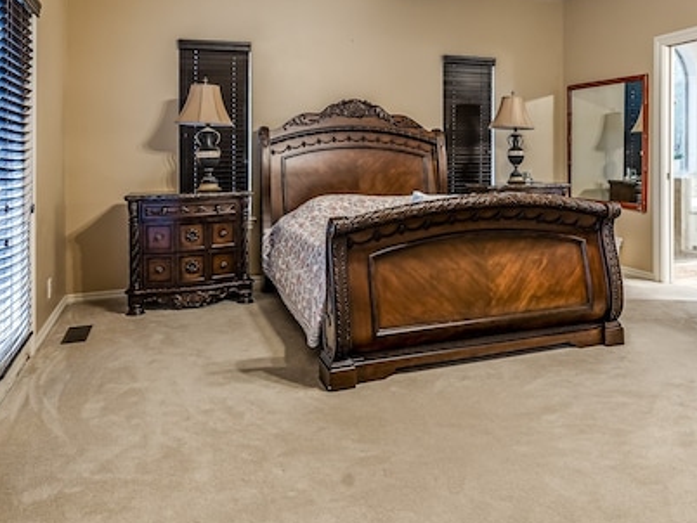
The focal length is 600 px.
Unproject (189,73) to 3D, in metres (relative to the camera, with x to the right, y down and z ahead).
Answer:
(-1.27, -1.52, 4.83)

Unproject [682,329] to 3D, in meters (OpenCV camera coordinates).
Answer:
(2.07, 0.42, 3.63)

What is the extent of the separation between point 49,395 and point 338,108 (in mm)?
3196

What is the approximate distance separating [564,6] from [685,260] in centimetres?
292

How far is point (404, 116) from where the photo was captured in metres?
5.32

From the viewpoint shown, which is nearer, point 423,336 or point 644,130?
point 423,336

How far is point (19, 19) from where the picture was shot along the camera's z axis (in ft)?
9.83

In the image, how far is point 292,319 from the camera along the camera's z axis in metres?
4.13

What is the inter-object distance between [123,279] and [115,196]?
0.66 m

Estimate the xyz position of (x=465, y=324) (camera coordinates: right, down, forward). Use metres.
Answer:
(0.59, 0.31, 3.01)

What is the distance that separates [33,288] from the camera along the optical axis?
11.6ft

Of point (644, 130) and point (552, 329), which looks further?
point (644, 130)

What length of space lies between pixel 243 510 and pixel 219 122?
3.23 metres

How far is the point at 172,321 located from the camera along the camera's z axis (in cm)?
412

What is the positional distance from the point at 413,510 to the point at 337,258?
1.22 metres

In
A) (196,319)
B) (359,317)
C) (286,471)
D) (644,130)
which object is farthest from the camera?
(644,130)

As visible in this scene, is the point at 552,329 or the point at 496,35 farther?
the point at 496,35

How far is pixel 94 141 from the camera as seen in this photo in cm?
474

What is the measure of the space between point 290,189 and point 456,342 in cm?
241

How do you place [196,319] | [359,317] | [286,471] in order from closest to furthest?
[286,471], [359,317], [196,319]

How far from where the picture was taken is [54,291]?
4.25 meters

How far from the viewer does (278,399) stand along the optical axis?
8.99ft

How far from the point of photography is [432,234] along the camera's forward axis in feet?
9.67
